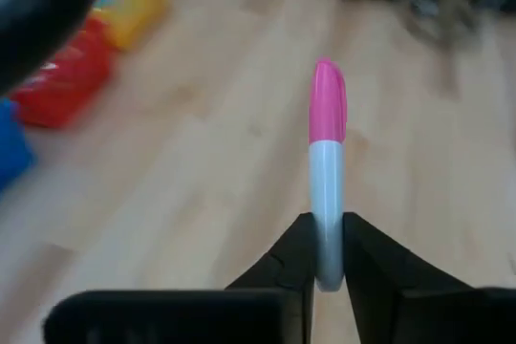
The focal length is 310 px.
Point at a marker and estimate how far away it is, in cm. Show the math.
Location: (329, 96)
Edge pixels: (310, 175), (343, 175)
Apparent size = 343 - 310 = 33 px
Real size ≈ 1.2 cm
Depth = focal length · real size / apparent size = 310 · 1.2 / 33 = 11.3 cm
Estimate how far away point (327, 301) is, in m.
0.20
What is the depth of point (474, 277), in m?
0.21
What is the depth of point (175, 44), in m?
0.37
